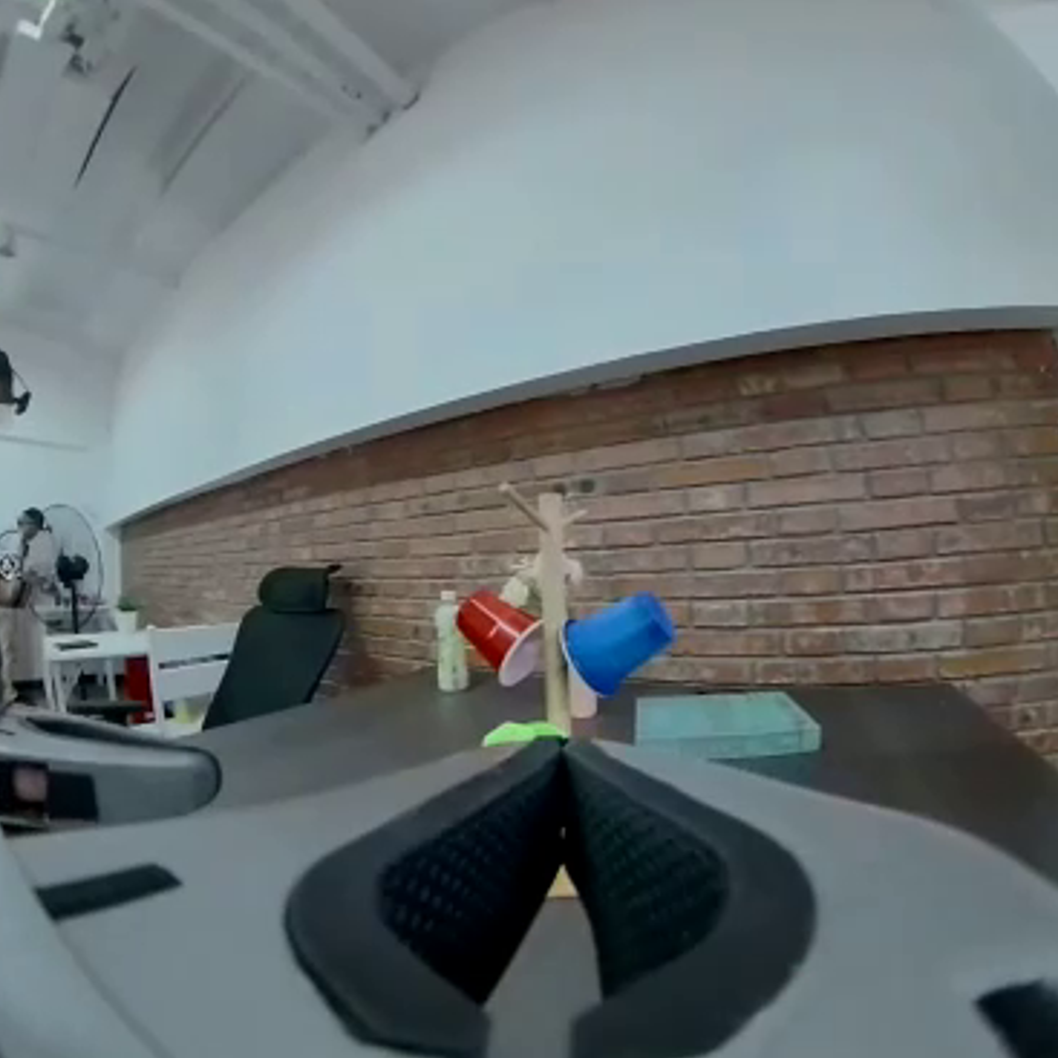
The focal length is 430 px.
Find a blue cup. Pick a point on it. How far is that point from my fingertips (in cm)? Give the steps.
Where the fingertips would meet: pixel (532, 727), depth ≈ 10.7 cm
Blue cup: pixel (609, 644), depth ≈ 34.0 cm
Forward = object depth − fingertip depth = 34.0 − 10.7 = 23.3 cm
Right of the fingertips ≈ 4.7 cm
Down from the fingertips ≈ 4.4 cm
Distance = √(forward² + right² + down²) = √(23.3² + 4.7² + 4.4²) = 24.2 cm
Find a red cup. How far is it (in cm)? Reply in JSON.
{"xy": [503, 632], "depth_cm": 37.9}
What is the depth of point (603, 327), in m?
0.849
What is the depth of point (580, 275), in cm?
87.8
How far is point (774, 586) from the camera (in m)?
0.802
